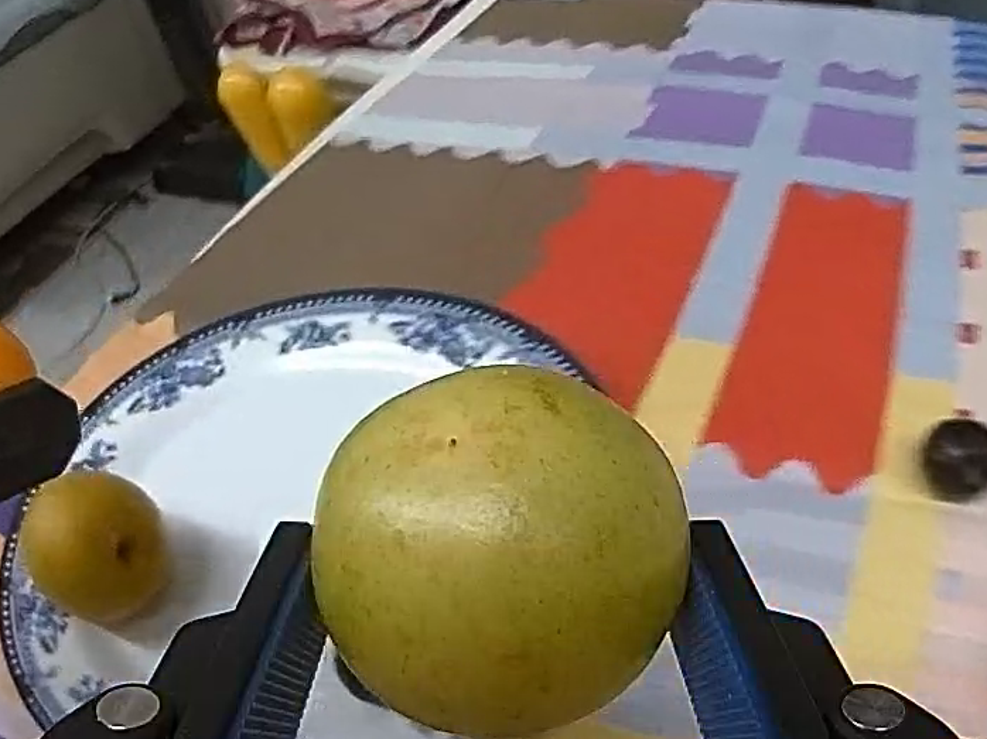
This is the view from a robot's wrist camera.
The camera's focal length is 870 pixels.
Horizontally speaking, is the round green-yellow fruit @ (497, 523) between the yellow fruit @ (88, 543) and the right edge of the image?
Yes
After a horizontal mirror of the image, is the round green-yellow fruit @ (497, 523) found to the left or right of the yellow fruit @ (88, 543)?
Left
